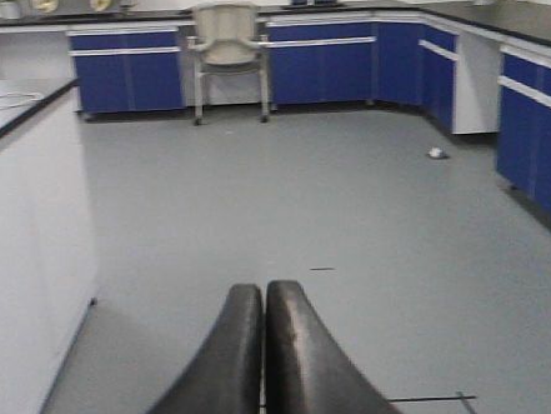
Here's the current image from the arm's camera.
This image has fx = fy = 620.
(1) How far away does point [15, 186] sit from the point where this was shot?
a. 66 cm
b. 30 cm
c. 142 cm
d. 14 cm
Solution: c
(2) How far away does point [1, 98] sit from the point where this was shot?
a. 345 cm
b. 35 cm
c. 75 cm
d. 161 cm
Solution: d
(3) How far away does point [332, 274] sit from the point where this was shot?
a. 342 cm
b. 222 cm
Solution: b
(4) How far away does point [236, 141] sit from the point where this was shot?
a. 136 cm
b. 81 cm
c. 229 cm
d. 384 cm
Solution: d
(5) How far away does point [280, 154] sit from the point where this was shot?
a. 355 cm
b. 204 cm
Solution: a
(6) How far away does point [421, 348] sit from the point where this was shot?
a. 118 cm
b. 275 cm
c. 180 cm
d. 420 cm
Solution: c
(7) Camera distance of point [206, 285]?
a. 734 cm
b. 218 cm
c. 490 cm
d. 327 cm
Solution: b
